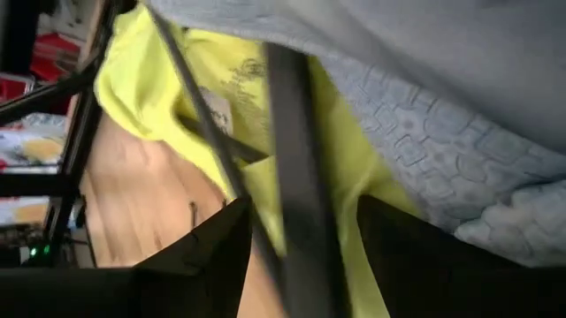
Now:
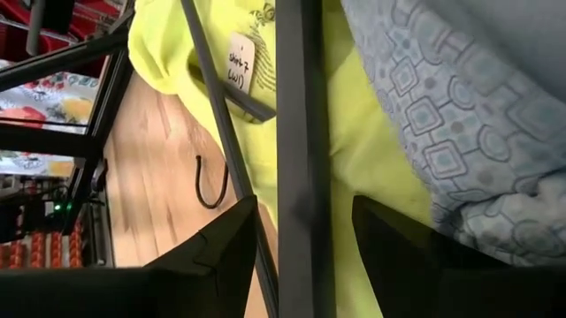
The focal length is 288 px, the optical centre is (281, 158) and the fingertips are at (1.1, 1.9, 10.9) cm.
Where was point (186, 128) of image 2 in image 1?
[168, 159]
